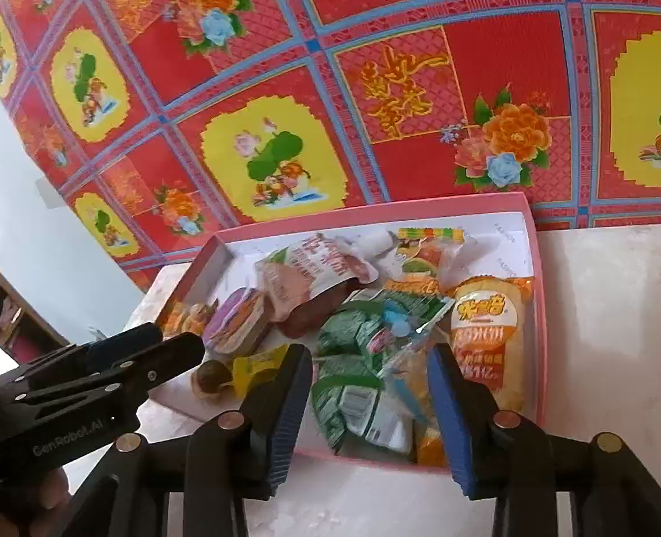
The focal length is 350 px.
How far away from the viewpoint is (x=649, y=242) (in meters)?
0.162

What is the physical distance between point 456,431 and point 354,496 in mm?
108

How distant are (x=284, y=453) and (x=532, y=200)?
0.711 ft

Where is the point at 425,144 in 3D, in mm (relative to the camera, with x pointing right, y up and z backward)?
(59, 78, -208)

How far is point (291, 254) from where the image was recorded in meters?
0.252

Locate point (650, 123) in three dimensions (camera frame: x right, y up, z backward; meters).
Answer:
(0.186, 0.086, -0.130)

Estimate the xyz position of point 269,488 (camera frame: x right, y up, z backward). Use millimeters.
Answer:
(-14, -47, -65)

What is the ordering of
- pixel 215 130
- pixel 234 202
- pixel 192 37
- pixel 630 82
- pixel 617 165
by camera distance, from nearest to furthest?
pixel 630 82 < pixel 617 165 < pixel 192 37 < pixel 215 130 < pixel 234 202

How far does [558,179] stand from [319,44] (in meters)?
0.172

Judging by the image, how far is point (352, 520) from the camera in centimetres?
14.2

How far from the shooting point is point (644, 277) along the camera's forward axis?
150mm

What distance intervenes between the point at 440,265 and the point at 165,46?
24.4 centimetres

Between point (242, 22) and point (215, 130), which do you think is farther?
point (215, 130)

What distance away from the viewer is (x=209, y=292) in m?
0.322

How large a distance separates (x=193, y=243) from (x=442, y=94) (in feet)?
0.959

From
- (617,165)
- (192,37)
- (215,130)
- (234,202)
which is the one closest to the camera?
(617,165)

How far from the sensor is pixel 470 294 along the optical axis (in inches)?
6.98

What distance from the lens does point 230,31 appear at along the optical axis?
182mm

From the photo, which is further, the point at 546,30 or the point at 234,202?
the point at 234,202

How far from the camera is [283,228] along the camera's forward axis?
0.988ft

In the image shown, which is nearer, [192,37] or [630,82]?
[630,82]

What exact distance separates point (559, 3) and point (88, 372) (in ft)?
1.092

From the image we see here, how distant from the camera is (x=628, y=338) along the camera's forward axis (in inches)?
5.34
